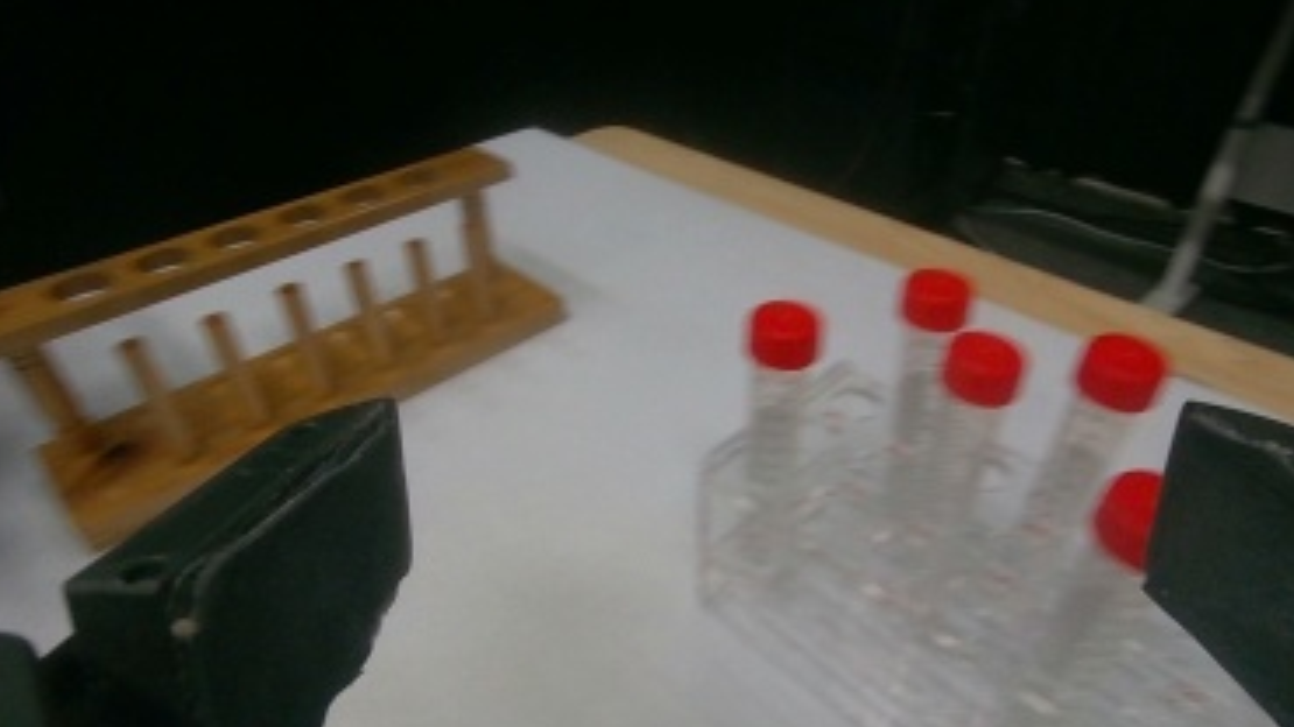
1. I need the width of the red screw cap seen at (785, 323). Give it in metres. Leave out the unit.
0.02
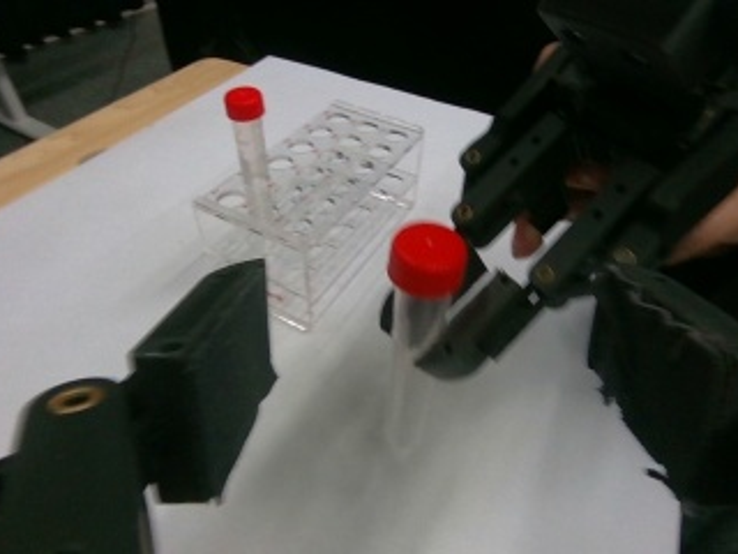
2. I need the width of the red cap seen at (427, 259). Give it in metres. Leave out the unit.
0.02
